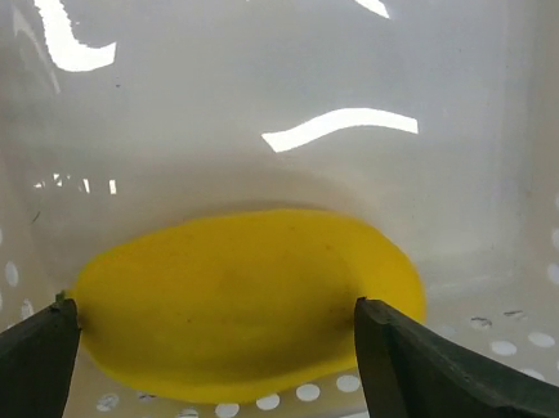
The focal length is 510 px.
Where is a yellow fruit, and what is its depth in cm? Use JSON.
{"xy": [227, 308], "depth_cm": 14.8}
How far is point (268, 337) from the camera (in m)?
0.150
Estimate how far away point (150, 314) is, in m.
0.149
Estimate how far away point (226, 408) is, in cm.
17.5
